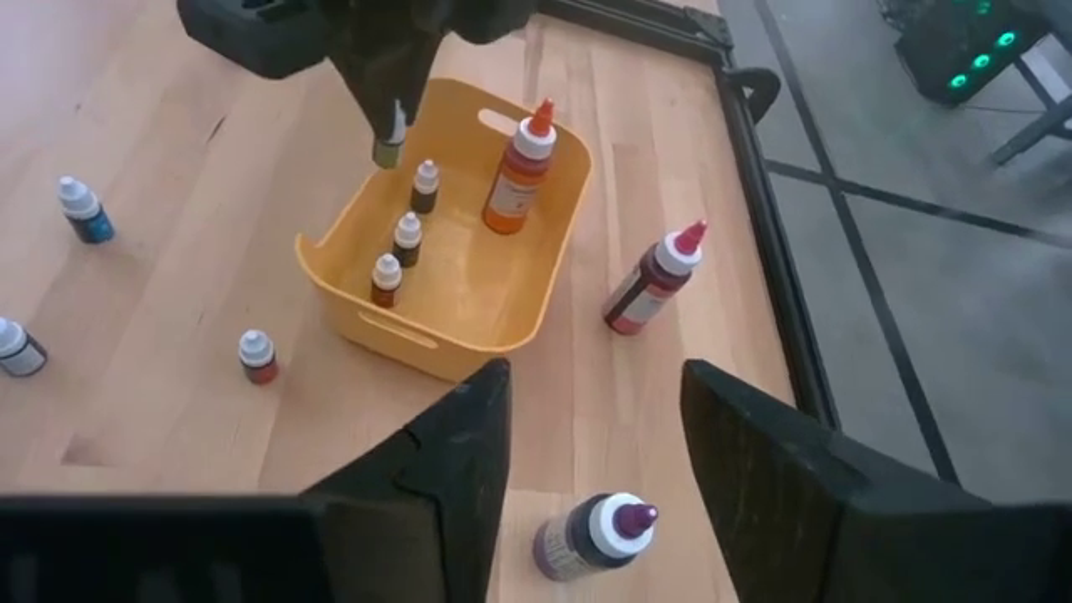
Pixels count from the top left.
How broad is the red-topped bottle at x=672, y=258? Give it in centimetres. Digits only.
3.2

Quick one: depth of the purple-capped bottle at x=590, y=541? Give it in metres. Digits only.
0.258

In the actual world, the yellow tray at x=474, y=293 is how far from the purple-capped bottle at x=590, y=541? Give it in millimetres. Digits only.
198

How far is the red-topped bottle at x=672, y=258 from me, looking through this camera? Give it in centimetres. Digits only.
35.6

